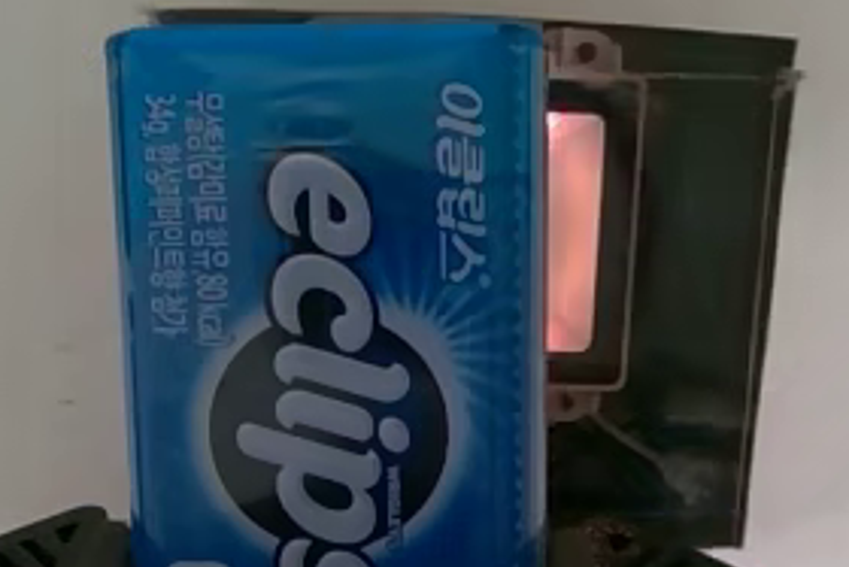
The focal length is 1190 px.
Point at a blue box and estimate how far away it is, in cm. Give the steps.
Pixel: (332, 180)
Edge pixels: (131, 444), (540, 435)
Size in the image = sqrt((540 - 131)^2 + (444 - 435)^2) = 409 px
True size ≈ 3.7 cm
Distance from the camera = focal length * true size / size in the image = 1190 * 3.7 / 409 = 10.8 cm
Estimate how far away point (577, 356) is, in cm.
13.6
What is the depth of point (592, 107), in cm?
12.8
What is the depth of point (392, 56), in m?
0.101
